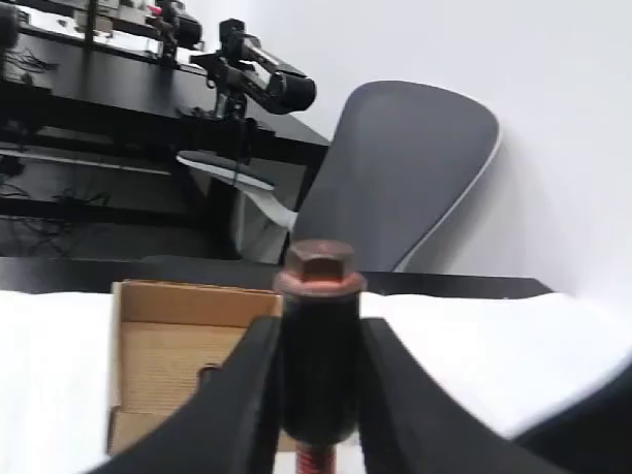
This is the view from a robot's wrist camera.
camera to the shallow brown cardboard box at x=172, y=353 distance pls
Round it. Don't use digits. -> forty-four centimetres
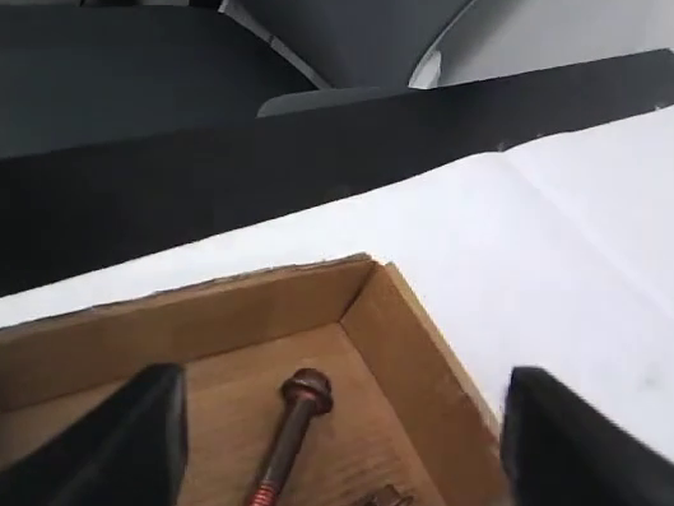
camera to the copper bolt at x=279, y=467 distance pls
Round it. Don't use digits. -> twenty-one centimetres
